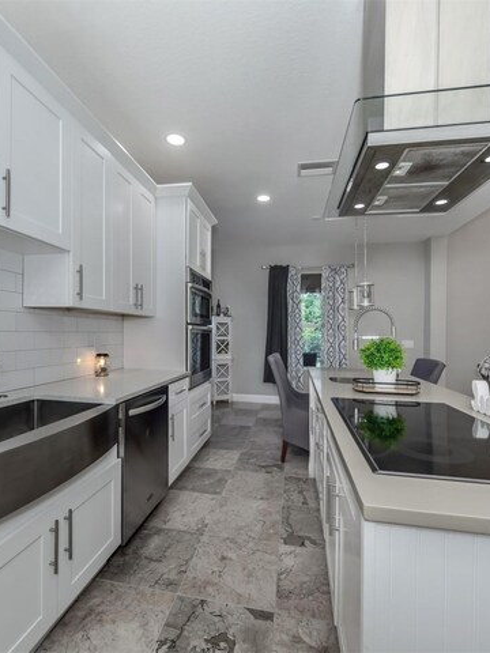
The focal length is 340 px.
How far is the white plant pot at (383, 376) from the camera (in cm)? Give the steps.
Edge pixels: (372, 376), (398, 376)
Real size ≈ 16.9 cm
Size in the image = 398 − 372 = 26 px
Distance = focal length × real size / size in the image = 340 × 16.9 / 26 = 221.0 cm
